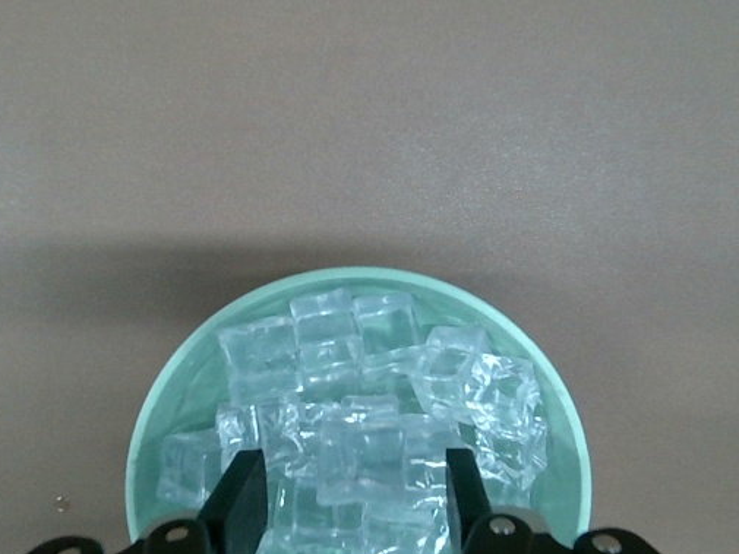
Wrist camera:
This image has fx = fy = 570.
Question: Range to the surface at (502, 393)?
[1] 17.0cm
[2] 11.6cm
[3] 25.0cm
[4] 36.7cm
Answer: 1

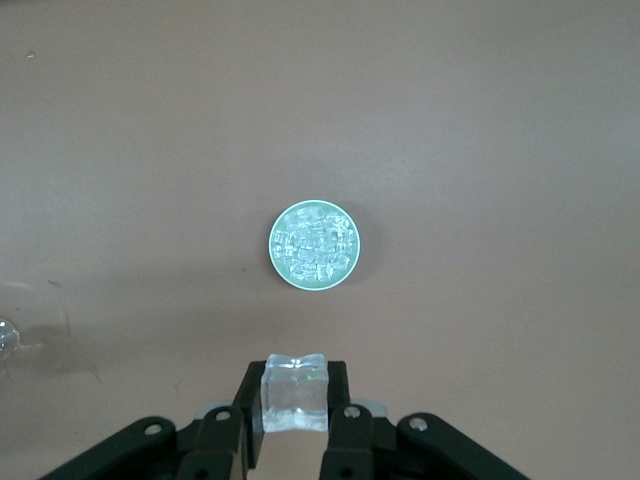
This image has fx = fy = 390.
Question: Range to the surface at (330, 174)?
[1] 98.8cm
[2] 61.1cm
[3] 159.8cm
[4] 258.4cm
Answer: 2

